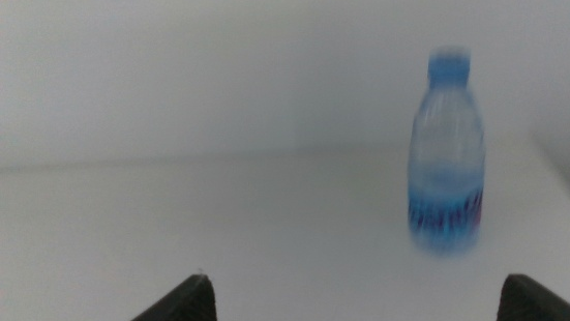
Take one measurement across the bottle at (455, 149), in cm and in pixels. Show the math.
Actual size ≈ 6.1 cm
Edges: (410, 148), (484, 151)
Size in the image = √((484 - 410)² + (151 - 148)²) = 74 px
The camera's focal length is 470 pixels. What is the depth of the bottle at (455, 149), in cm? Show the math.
Distance = focal length · actual size / size in the image = 470 · 6.1 / 74 = 38.7 cm
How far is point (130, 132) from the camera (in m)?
0.640
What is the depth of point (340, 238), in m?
0.454
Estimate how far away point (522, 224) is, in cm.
45.0
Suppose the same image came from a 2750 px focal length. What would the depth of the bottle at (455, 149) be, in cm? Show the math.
Distance = focal length · actual size / size in the image = 2750 · 6.1 / 74 = 226.7 cm
